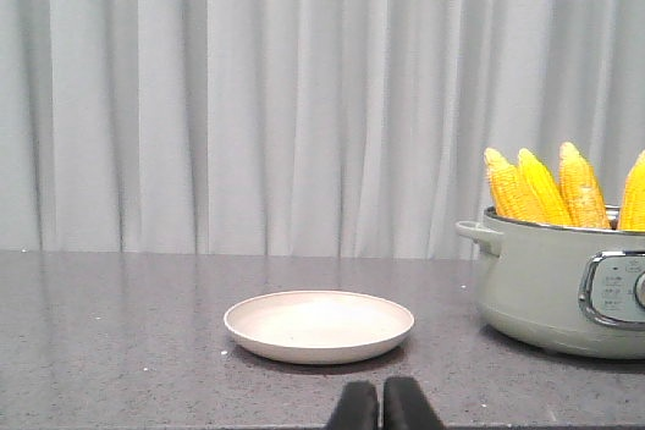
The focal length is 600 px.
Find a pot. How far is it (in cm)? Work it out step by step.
Position in the image: (588, 292)
Edge pixels: (588, 356), (591, 229)
Size in pixels = √((591 − 588)² + (356 − 229)²) = 127 px
Real size ≈ 12.7 cm
Depth = focal length × real size / size in pixels = 600 × 12.7 / 127 = 60.0 cm
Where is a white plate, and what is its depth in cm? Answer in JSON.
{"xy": [288, 326], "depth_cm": 66.8}
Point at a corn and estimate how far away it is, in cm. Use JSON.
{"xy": [579, 188], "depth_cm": 69.8}
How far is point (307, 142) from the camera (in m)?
1.025
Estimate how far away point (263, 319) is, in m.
0.665
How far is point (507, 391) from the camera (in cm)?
53.0
